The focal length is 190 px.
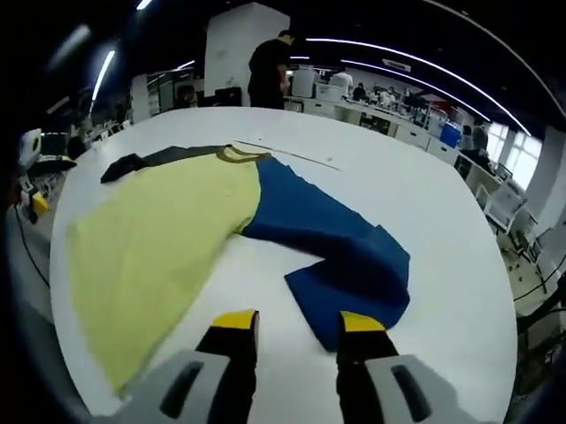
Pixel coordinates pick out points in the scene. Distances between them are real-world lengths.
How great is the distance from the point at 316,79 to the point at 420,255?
245.4 cm

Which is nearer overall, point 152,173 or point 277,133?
point 152,173

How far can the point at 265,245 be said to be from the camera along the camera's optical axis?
0.202m

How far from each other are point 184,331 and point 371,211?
281 millimetres

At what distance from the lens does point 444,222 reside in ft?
0.892

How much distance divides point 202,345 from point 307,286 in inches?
4.61

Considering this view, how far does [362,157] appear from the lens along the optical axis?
1.455 ft

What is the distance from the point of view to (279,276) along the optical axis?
175mm

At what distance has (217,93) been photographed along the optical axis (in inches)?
80.51

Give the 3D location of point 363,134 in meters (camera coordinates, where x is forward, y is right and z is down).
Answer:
(0.668, 0.294, -0.377)

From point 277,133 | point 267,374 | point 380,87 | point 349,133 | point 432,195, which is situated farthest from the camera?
point 380,87

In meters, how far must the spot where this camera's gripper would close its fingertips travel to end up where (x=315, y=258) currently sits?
0.071

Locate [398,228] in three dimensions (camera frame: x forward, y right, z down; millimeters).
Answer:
(243, 155, 4)

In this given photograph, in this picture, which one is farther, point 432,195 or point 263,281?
point 432,195

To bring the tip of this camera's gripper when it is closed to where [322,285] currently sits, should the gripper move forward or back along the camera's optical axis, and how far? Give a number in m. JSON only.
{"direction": "forward", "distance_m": 0.041}

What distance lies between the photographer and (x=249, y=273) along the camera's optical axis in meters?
0.173

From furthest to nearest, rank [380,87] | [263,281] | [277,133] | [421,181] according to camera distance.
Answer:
[380,87]
[277,133]
[421,181]
[263,281]

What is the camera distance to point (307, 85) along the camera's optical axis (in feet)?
5.934

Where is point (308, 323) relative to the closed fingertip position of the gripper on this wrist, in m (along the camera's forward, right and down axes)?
(0.013, 0.001, 0.027)

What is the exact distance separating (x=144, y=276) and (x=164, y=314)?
2.16 inches

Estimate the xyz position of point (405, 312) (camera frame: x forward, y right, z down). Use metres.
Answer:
(0.147, 0.112, 0.087)

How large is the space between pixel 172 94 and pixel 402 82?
6.888 meters

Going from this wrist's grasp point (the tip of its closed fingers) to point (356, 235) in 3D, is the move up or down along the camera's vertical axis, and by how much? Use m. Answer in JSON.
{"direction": "up", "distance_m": 0.043}

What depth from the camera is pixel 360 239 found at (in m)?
0.164

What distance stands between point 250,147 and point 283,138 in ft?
0.385

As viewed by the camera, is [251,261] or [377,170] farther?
[377,170]

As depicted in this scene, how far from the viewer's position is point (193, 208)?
0.229 m
